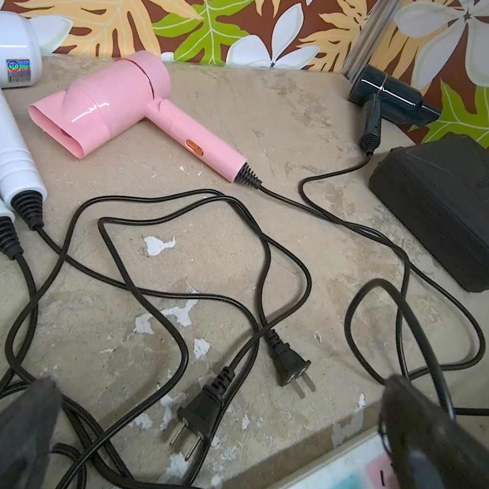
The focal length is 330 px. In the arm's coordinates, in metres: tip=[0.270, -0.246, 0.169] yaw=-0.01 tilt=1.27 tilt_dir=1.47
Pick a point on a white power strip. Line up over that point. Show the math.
White power strip: pixel (348, 480)
Where the gripper would land: (150, 481)
Error right in the picture ~ 0.123 m
Error up in the picture ~ 0.003 m
Picture right, in the arm's axes = (cos(yaw), sin(yaw)) = (cos(-0.01), sin(-0.01)) = (1.000, -0.010)
Picture up, in the arm's axes = (-sin(yaw), cos(yaw)) = (0.010, 1.000)
Move = error right * picture right + error up * picture up = 0.123 * (1.000, -0.010) + 0.003 * (0.010, 1.000) = (0.123, 0.002) m
Goal = tip + move = (0.270, -0.246) + (0.123, 0.002) = (0.393, -0.244) m
Length of the move = sqrt(0.123**2 + 0.002**2) = 0.123 m
Lined up already (within 0.02 m)? 0.123 >= 0.02, so no
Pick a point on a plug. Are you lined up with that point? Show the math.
Plug: pixel (293, 366)
Where the gripper would land: (150, 481)
Error right in the picture ~ 0.101 m
Error up in the picture ~ 0.073 m
Picture right, in the arm's axes = (cos(yaw), sin(yaw)) = (cos(-0.01), sin(-0.01)) = (1.000, -0.010)
Picture up, in the arm's axes = (-sin(yaw), cos(yaw)) = (0.010, 1.000)
Move = error right * picture right + error up * picture up = 0.101 * (1.000, -0.010) + 0.073 * (0.010, 1.000) = (0.102, 0.072) m
Goal = tip + move = (0.270, -0.246) + (0.102, 0.072) = (0.372, -0.174) m
Length of the move = sqrt(0.102**2 + 0.072**2) = 0.125 m
Lined up (within 0.02 m)? 0.125 >= 0.02, so no
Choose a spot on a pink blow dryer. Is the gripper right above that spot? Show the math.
Pink blow dryer: pixel (110, 99)
Where the gripper would land: (150, 481)
Error right in the picture ~ -0.095 m
Error up in the picture ~ 0.290 m
Picture right, in the arm's axes = (cos(yaw), sin(yaw)) = (cos(-0.01), sin(-0.01)) = (1.000, -0.010)
Picture up, in the arm's axes = (-sin(yaw), cos(yaw)) = (0.010, 1.000)
Move = error right * picture right + error up * picture up = -0.095 * (1.000, -0.010) + 0.290 * (0.010, 1.000) = (-0.092, 0.291) m
Goal = tip + move = (0.270, -0.246) + (-0.092, 0.291) = (0.178, 0.045) m
Length of the move = sqrt((-0.092)**2 + 0.291**2) = 0.305 m
Lined up (within 0.02 m)? 0.305 >= 0.02, so no
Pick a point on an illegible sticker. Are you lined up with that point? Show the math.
Illegible sticker: pixel (19, 66)
Where the gripper would land: (150, 481)
Error right in the picture ~ -0.202 m
Error up in the picture ~ 0.330 m
Picture right, in the arm's axes = (cos(yaw), sin(yaw)) = (cos(-0.01), sin(-0.01)) = (1.000, -0.010)
Picture up, in the arm's axes = (-sin(yaw), cos(yaw)) = (0.010, 1.000)
Move = error right * picture right + error up * picture up = -0.202 * (1.000, -0.010) + 0.330 * (0.010, 1.000) = (-0.199, 0.332) m
Goal = tip + move = (0.270, -0.246) + (-0.199, 0.332) = (0.071, 0.086) m
Length of the move = sqrt((-0.199)**2 + 0.332**2) = 0.387 m
Lined up (within 0.02 m)? 0.387 >= 0.02, so no
